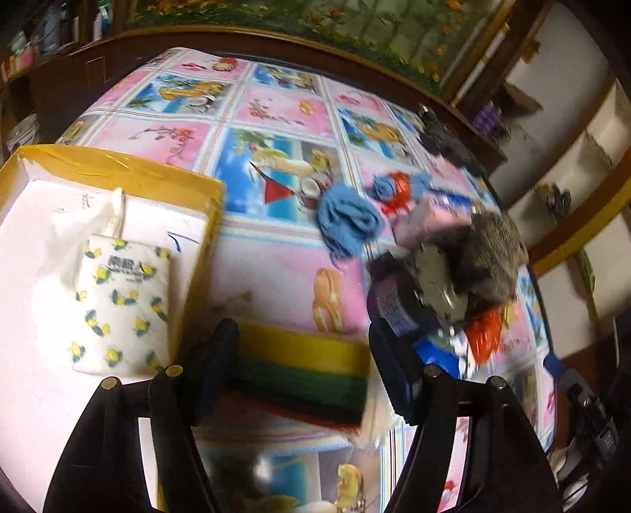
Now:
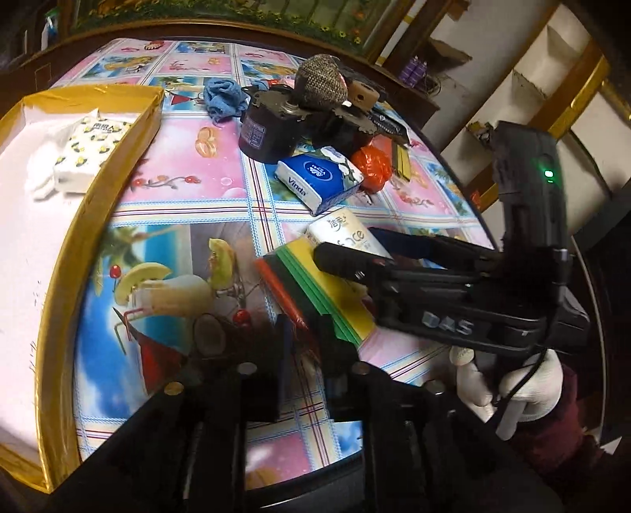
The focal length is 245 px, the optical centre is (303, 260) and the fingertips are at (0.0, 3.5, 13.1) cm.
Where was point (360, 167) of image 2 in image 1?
[476, 354]
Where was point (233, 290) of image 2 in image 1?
[356, 506]
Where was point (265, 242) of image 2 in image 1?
[389, 456]
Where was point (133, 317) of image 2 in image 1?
out of view
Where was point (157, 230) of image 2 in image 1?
[283, 462]
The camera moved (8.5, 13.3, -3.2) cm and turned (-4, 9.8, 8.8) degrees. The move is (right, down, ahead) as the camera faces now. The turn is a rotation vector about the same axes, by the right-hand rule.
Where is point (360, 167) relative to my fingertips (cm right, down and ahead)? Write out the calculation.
Match in image 1: (476, 354)
Lens distortion: too large to triangulate
Depth ≈ 22.9 cm
Right of the camera ≈ 5.8 cm
Down from the camera ≈ -9.3 cm
From the fingertips = (right, down, depth) − fingertips = (5.8, -9.3, 22.9) − (0.0, 3.5, 13.1) = (5.8, -12.8, 9.8) cm
Between the fingers? no
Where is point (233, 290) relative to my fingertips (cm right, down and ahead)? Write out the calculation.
Match in image 1: (356, 506)
Lens distortion: too large to triangulate
Depth ≈ 14.7 cm
Right of the camera = (x − centre x) × depth ÷ focal length = (233 − 303) × 14.7 ÷ 245 = -4.2 cm
Down from the camera = (y − centre y) × depth ÷ focal length = (290 − 260) × 14.7 ÷ 245 = 1.8 cm
From the fingertips = (right, down, depth) − fingertips = (-4.2, 1.8, 14.7) − (0.0, 3.5, 13.1) = (-4.2, -1.7, 1.6) cm
Between the fingers? no
